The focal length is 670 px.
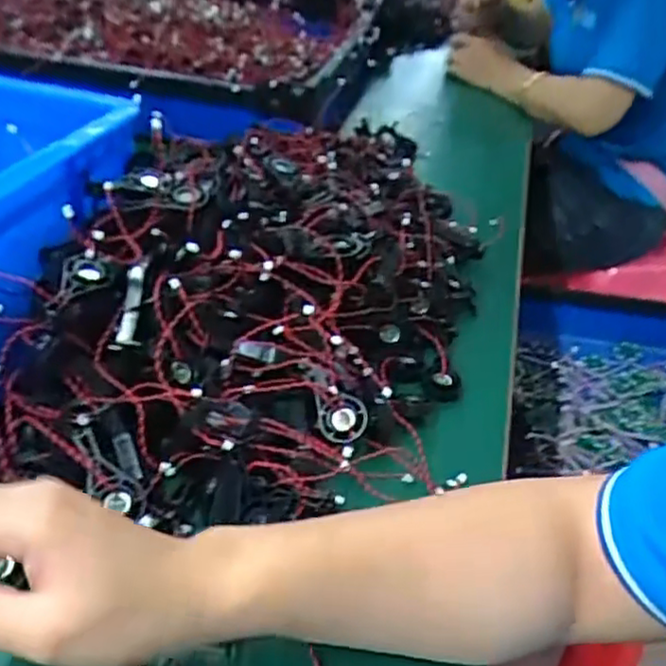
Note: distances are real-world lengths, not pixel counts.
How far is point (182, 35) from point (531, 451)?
641 mm

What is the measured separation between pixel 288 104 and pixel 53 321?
0.457 metres

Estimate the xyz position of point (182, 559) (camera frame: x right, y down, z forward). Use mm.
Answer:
(-58, 87, 259)

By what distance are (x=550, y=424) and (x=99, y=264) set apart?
0.578m

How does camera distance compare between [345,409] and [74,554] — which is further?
[345,409]

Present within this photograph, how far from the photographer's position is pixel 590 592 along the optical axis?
0.326 metres

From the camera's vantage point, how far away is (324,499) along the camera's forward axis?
0.388 m

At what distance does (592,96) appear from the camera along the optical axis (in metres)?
1.127

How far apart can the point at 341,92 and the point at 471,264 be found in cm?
24.2

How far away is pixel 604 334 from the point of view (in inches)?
37.71

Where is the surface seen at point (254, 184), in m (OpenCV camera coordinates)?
(-0.060, -0.113, 0.513)

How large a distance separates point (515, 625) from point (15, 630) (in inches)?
8.57

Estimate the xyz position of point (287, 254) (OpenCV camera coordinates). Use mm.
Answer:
(-31, -52, 451)

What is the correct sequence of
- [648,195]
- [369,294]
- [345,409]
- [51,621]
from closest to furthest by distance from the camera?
[51,621]
[345,409]
[369,294]
[648,195]

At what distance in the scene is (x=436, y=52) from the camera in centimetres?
120.8

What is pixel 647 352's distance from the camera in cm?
95.8

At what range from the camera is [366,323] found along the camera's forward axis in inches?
19.48

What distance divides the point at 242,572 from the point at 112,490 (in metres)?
0.119

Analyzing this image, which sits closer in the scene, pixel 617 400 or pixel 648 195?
pixel 617 400

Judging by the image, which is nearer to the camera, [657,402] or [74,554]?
[74,554]

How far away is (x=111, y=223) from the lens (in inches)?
17.26

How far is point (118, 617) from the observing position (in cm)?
24.1

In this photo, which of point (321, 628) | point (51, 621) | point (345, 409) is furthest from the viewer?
point (345, 409)
